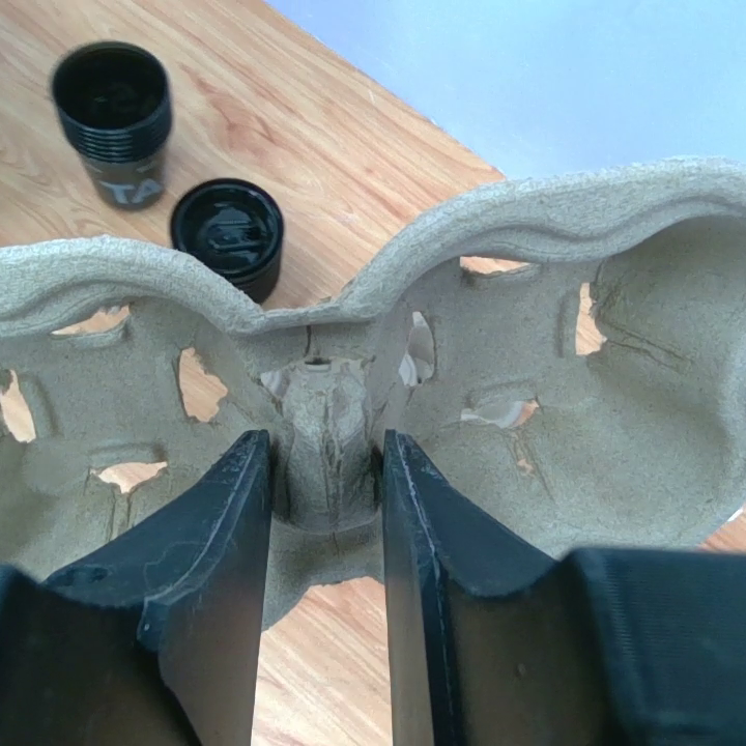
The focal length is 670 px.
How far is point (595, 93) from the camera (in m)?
0.562
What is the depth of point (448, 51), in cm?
62.7
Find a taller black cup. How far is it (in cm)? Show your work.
Location: (108, 81)
Edges: (104, 41), (125, 208)
Size in pixels = √((125 − 104)² + (208 − 41)²) = 168 px
Physical size ≈ 13.4 cm
Distance from the camera = focal length × physical size ÷ size in pixels = 670 × 13.4 ÷ 168 = 53.4 cm
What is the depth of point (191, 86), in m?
0.676
